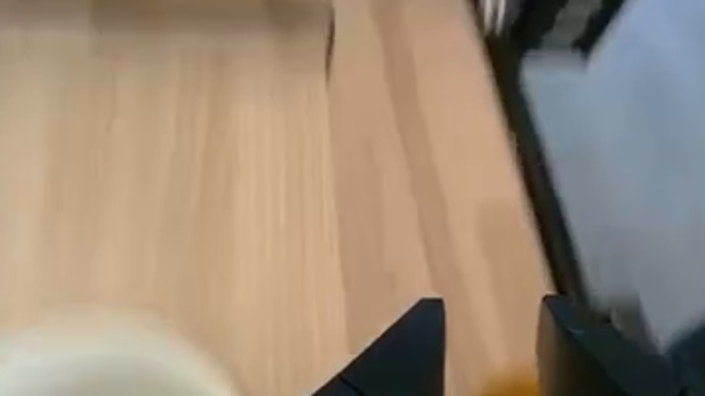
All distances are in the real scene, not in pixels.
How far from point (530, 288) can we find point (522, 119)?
0.513ft

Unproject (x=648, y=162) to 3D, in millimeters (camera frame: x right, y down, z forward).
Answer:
(734, -88, 1509)

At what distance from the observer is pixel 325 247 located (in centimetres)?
31.8

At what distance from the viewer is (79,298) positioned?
292 mm

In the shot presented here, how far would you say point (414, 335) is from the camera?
8.4cm

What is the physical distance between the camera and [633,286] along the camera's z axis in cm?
135.0

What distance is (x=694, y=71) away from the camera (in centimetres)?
167.0

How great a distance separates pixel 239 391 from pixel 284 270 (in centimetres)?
5.9

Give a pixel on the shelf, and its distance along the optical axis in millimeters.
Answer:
(105,188), 318 millimeters

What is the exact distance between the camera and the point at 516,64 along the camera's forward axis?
1.890ft

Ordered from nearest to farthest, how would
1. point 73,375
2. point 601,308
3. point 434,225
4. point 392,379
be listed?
point 392,379 → point 73,375 → point 601,308 → point 434,225

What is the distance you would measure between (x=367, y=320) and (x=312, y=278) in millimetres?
150

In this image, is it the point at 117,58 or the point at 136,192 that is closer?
the point at 136,192

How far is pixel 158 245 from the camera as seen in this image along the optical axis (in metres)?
0.31

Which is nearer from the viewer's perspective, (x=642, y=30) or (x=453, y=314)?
(x=453, y=314)

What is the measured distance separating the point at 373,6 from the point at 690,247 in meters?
1.17

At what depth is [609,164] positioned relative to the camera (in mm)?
1491

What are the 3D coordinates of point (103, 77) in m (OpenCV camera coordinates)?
(-0.127, -0.062, 0.346)
